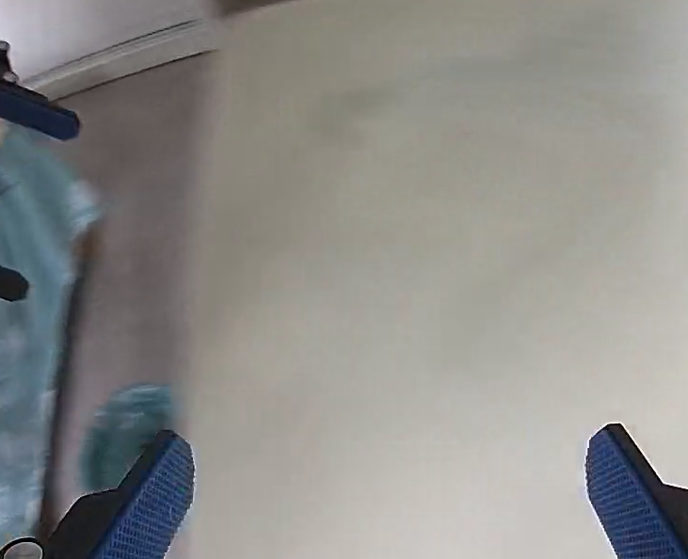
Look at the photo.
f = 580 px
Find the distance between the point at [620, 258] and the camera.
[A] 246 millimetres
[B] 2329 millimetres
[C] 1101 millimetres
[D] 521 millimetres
A
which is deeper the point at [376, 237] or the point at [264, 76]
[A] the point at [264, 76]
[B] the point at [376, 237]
A
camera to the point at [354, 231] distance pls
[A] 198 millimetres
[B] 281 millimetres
B
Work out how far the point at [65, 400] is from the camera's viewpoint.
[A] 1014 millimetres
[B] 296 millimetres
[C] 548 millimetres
A
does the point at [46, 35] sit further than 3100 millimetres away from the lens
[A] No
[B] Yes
A
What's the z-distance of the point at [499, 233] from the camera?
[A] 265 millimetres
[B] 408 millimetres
A
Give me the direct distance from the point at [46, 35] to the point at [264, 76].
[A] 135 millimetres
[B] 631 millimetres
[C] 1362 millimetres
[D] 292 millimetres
C
